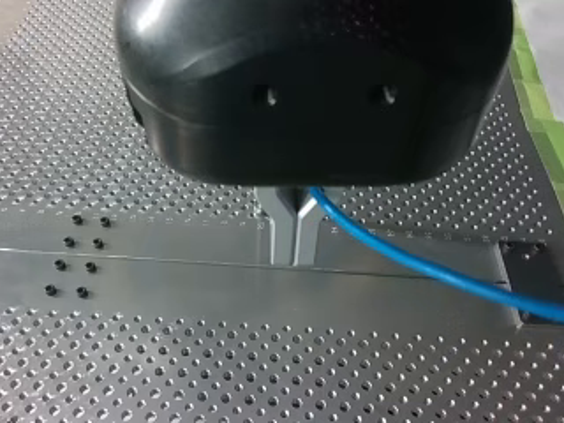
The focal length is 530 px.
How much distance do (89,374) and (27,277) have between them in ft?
0.425

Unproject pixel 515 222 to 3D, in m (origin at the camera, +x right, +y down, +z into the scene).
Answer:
(0.254, 0.013, 0.601)

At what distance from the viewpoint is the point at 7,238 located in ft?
1.789

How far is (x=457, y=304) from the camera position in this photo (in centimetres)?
52.7

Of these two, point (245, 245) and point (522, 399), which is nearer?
point (522, 399)

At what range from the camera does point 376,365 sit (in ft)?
1.565

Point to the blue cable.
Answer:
(436, 272)

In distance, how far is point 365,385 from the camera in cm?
46.9

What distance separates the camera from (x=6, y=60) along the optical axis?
75.5cm

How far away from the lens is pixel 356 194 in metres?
0.616

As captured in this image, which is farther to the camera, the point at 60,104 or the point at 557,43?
the point at 557,43

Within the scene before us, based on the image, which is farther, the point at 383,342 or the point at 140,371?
the point at 383,342

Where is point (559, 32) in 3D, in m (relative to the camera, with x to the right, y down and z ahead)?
(0.440, -0.284, 0.887)

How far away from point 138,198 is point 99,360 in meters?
0.198

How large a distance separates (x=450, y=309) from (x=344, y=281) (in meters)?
0.103

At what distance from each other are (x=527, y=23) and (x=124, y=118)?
658 mm

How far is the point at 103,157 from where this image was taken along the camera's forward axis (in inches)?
25.01

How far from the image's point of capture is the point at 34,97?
0.704 meters
